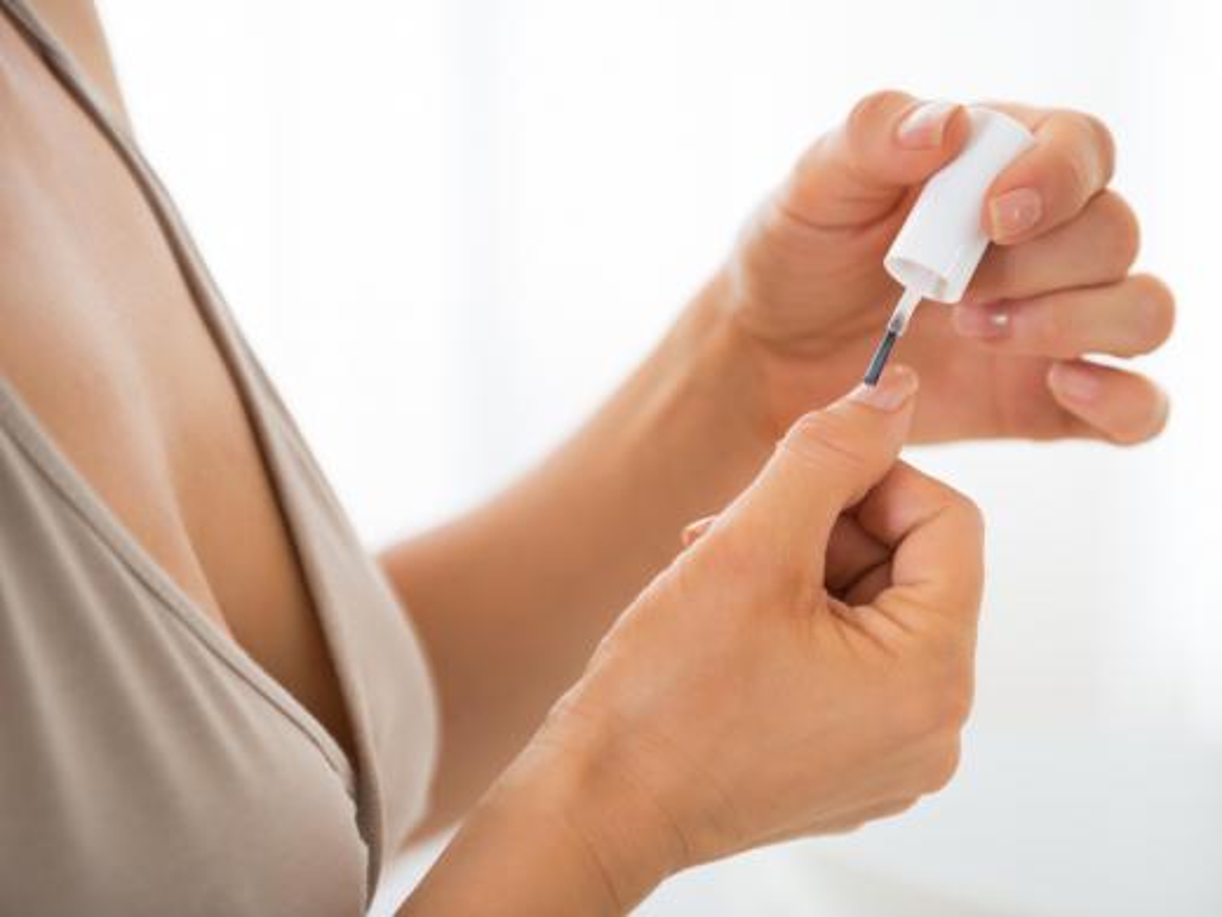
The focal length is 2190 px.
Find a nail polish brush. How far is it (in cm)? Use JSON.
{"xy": [948, 226], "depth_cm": 43.5}
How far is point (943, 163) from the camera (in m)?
0.447
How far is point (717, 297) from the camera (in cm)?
54.2
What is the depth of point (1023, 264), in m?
0.468
